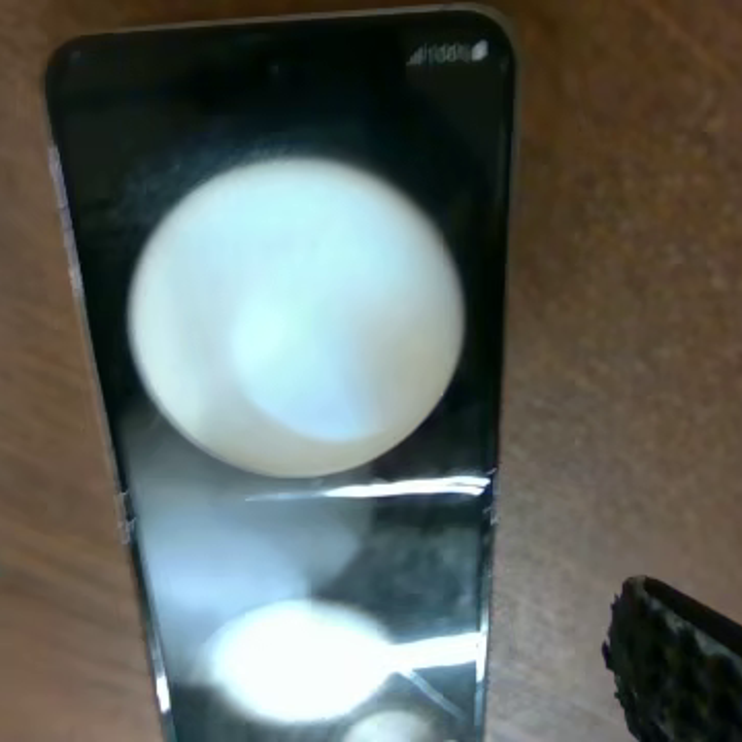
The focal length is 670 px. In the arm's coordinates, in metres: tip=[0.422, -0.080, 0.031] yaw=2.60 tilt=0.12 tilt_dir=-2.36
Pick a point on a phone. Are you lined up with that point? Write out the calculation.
Phone: at (281, 151)
Where the gripper would land: (302, 486)
Gap right in the picture ≈ -0.004 m
Gap up in the picture ≈ 0.062 m
Picture right, in the arm's axes = (cos(yaw), sin(yaw)) = (cos(2.60), sin(2.60)) = (-0.857, 0.516)
Picture up, in the arm's axes = (-sin(yaw), cos(yaw)) = (-0.516, -0.857)
Move = gap right × picture right + gap up × picture up = -0.004 × (-0.857, 0.516) + 0.062 × (-0.516, -0.857) = (-0.029, -0.055) m
Target = tip + move = (0.422, -0.080) + (-0.029, -0.055) = (0.393, -0.135) m
Length of the move = √((-0.029)² + (-0.055)²) = 0.062 m
Lined up (within 0.02 m)? 0.062 ≥ 0.02, so no
